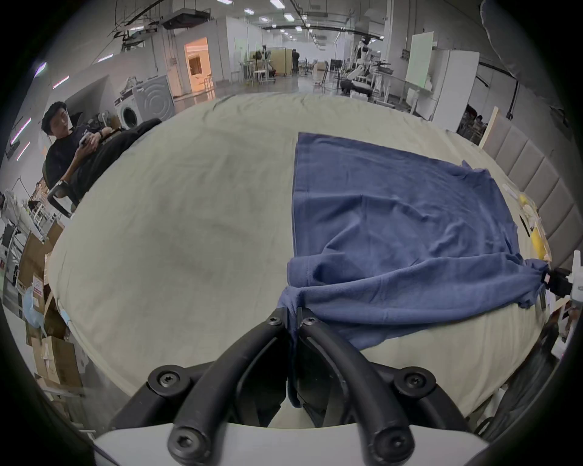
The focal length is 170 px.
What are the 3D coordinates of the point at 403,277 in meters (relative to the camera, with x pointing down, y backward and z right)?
(0.044, -0.149, 0.113)

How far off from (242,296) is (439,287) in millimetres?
218

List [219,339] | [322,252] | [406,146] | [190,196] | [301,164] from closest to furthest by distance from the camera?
[219,339], [322,252], [190,196], [301,164], [406,146]

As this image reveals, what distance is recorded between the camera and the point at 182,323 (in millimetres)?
136

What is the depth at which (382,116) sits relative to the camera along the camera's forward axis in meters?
0.512

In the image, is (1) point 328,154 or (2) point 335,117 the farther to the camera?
(2) point 335,117

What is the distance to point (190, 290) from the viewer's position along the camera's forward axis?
0.156 metres

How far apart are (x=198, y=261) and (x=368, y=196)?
0.753ft

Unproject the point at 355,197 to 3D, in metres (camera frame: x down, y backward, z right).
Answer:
(-0.048, -0.216, 0.084)

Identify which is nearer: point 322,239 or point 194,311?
point 194,311

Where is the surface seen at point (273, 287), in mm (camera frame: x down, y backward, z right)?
(52, -161, -18)

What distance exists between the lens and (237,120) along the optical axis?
1.405 ft

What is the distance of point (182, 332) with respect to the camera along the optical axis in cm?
13.0

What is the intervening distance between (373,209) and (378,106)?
82.3 centimetres

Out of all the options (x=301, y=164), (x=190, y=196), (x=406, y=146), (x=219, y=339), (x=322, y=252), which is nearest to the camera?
(x=219, y=339)

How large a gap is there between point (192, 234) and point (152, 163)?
307 mm

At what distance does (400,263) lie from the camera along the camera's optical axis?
0.541 ft

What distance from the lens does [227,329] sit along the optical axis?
0.449 ft

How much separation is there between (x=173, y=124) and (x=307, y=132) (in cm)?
58.0

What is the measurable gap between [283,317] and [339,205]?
0.517 feet

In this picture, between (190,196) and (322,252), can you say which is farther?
(190,196)

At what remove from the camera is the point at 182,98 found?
3.794 m

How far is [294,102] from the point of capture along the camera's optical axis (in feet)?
1.809
